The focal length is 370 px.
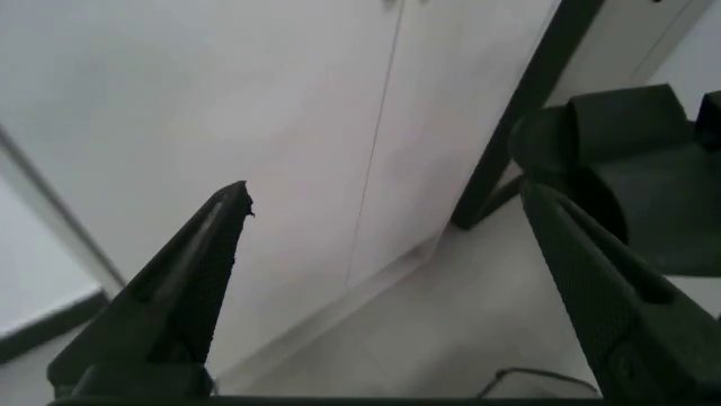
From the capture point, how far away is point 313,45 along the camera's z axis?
334 millimetres

